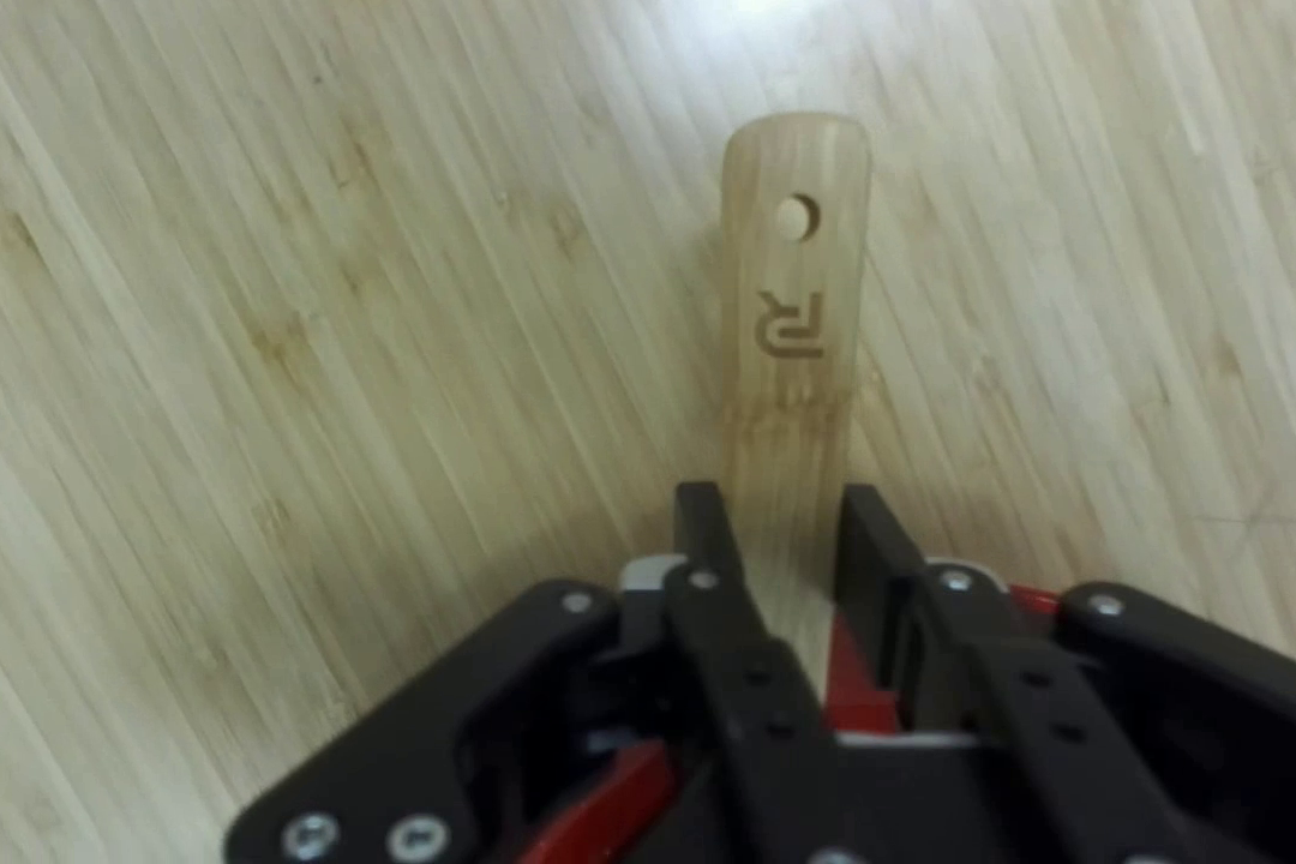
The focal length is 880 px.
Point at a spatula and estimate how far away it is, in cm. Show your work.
Pixel: (790, 401)
Endpoints: (723, 373), (858, 379)
Size in pixels = sqrt((858 - 723)^2 + (379 - 373)^2) = 135 px
Physical size ≈ 2.3 cm
Distance = focal length * physical size / size in pixels = 880 * 2.3 / 135 = 15.0 cm
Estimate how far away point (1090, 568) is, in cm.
20.6
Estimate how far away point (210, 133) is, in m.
0.202
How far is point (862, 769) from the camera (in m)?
0.090
